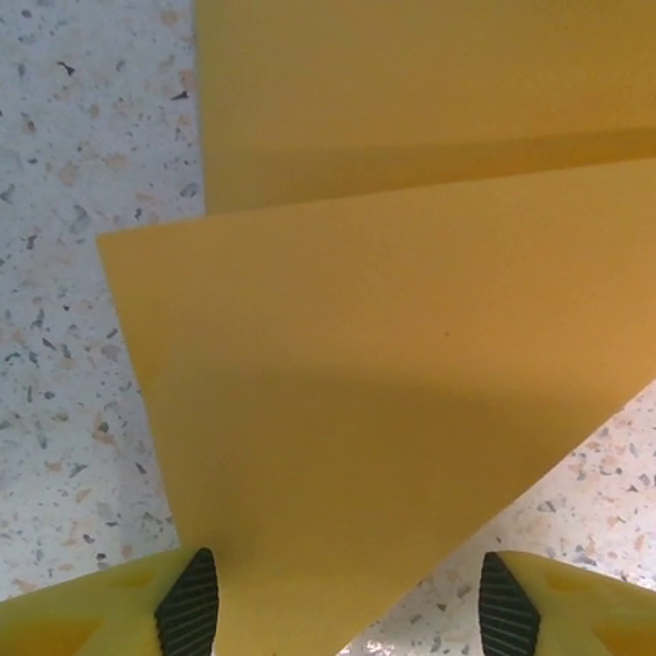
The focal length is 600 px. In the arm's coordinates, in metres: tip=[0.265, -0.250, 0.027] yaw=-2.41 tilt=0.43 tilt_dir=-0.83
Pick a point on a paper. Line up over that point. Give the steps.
Paper: at (367, 365)
Spot straight below the gripper: (347, 543)
Gap right in the picture ≈ 0.003 m
Gap up in the picture ≈ 0.033 m
Picture right, in the arm's axes = (cos(yaw), sin(yaw)) = (cos(-2.41), sin(-2.41)) = (-0.744, -0.668)
Picture up, in the arm's axes = (-sin(yaw), cos(yaw)) = (0.668, -0.744)
Move = gap right × picture right + gap up × picture up = 0.003 × (-0.744, -0.668) + 0.033 × (0.668, -0.744) = (0.020, -0.027) m
Goal = tip + move = (0.265, -0.250) + (0.020, -0.027) = (0.285, -0.277) m
Distance to move = √(0.020² + (-0.027)²) = 0.034 m
Lined up before moving (within 0.02 m)? 0.034 ≥ 0.02, so no
